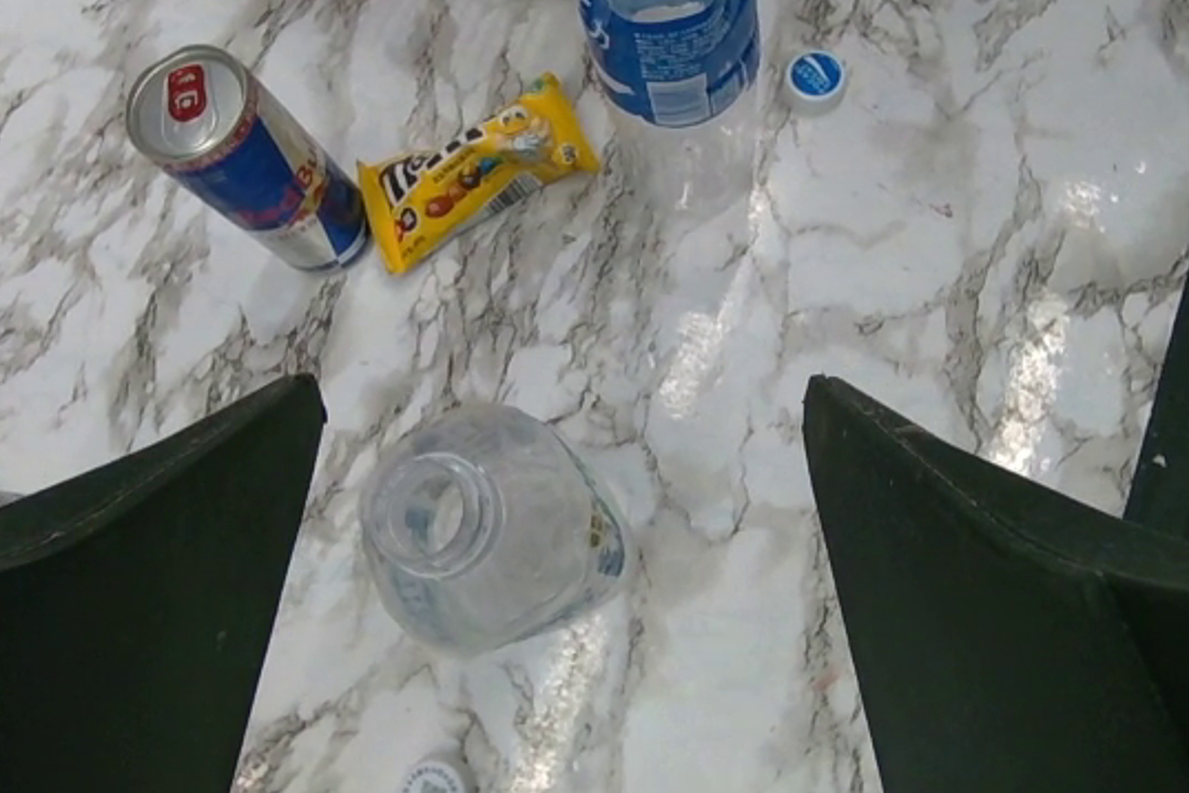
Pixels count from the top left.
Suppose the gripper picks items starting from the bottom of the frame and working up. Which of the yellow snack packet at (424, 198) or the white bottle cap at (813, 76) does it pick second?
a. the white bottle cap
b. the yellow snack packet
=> a. the white bottle cap
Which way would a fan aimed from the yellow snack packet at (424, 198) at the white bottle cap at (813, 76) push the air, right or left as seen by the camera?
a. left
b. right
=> b. right
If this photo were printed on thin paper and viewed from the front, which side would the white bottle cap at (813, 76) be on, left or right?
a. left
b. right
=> b. right
